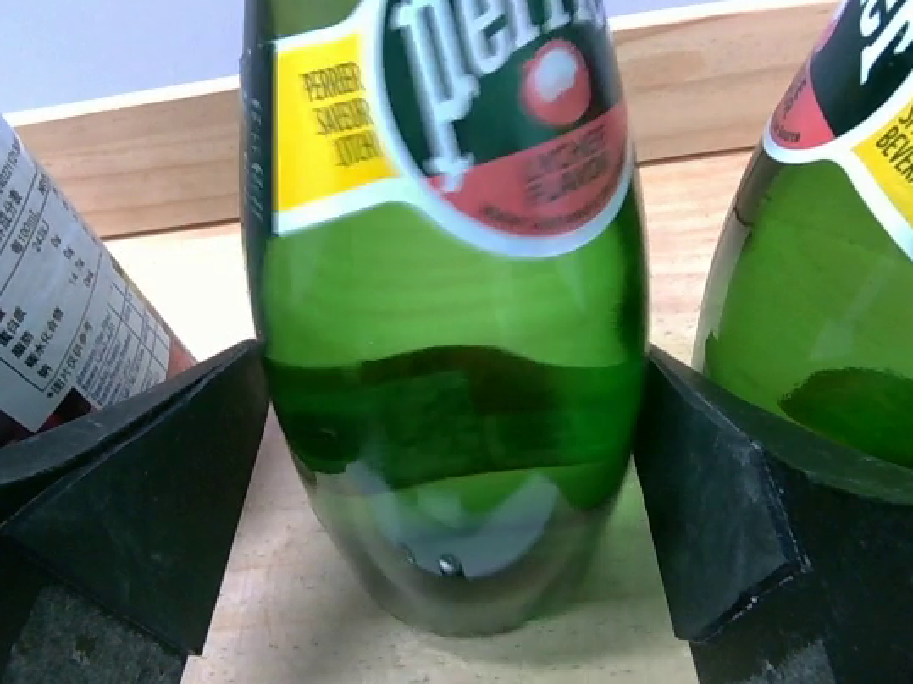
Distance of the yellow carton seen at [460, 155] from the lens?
Not in frame
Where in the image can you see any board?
[268, 583]
